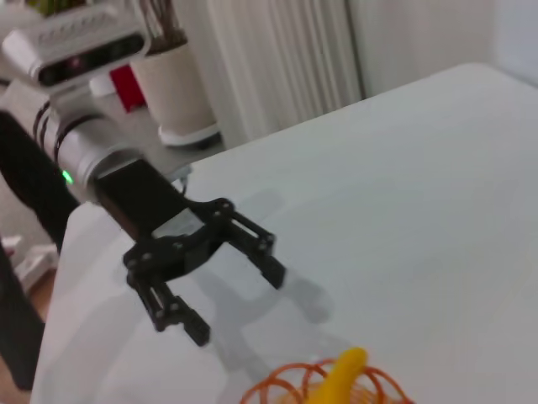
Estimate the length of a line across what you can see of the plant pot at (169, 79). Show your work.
Real span: about 42.9 cm
Opposite edges: (159, 54), (194, 142)
Span in the image = sqrt((194 - 159)^2 + (142 - 54)^2) = 95 px
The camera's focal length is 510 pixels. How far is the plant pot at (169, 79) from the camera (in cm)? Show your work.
Distance = focal length * real span / span in the image = 510 * 42.9 / 95 = 230.3 cm
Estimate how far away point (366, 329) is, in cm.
38.5
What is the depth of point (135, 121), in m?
3.113
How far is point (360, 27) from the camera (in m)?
1.537
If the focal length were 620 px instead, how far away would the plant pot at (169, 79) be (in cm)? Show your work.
Distance = focal length * real span / span in the image = 620 * 42.9 / 95 = 280.0 cm
